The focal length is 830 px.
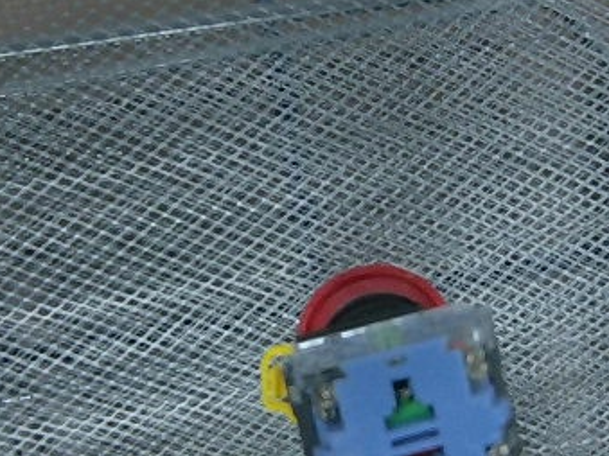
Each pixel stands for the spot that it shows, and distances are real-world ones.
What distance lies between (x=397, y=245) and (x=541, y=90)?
88 millimetres

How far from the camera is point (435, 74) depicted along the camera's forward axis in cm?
33.7

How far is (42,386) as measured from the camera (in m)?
0.353

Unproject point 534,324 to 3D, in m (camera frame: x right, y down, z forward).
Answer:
(0.099, 0.042, 0.352)

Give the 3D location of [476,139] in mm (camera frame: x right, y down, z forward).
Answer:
(71, -37, 339)

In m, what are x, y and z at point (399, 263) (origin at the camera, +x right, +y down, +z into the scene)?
(0.040, 0.015, 0.349)

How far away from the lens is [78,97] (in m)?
0.336

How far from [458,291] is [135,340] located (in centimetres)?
13.7

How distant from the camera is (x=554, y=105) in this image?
1.105 feet

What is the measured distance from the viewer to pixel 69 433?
1.173 feet

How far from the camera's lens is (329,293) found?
237mm

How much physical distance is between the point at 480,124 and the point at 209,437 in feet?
0.581

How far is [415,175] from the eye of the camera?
34.2 centimetres

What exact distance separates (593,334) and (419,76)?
5.32 inches

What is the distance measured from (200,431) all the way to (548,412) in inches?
5.99

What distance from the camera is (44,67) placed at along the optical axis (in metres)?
0.338

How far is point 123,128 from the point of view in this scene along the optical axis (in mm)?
336
